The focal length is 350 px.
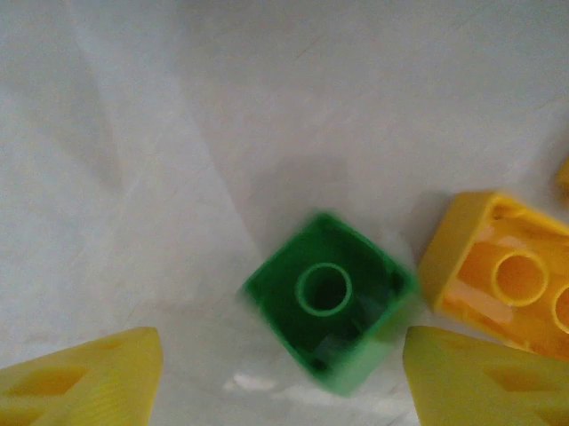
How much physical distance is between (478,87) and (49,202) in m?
0.13

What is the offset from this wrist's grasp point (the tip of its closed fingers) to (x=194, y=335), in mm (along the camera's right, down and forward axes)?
(-28, 3, 17)

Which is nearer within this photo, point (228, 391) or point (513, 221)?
point (513, 221)

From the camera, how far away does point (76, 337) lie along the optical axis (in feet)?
0.37

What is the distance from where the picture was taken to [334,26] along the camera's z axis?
10.1 cm

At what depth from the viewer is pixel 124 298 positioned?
110 mm

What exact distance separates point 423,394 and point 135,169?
100 mm

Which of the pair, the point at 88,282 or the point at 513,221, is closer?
the point at 513,221

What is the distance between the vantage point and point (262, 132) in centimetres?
10.4

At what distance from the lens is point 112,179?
0.353 ft

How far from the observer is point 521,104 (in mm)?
99

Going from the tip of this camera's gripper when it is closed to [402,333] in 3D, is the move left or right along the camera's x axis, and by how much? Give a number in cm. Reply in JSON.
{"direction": "right", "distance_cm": 3.6}

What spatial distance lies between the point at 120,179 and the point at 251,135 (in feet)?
0.14

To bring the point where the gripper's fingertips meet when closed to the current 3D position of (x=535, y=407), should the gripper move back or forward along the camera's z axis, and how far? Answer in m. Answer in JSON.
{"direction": "back", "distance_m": 0.037}

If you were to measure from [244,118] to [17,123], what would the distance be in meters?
0.07

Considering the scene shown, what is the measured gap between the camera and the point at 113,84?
0.10 metres

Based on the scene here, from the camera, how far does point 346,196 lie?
0.341 ft

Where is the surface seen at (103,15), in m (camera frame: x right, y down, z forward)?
(-0.053, -0.060, 0.104)

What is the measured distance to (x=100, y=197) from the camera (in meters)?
0.11

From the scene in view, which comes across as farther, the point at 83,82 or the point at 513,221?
the point at 83,82

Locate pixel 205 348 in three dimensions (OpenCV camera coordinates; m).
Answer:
(-0.023, 0.042, 0.110)

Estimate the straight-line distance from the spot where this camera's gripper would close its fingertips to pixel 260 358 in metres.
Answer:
0.02

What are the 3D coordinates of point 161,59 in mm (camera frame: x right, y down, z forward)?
(-35, -46, 104)

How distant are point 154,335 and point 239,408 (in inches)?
1.67

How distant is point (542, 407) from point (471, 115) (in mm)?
75
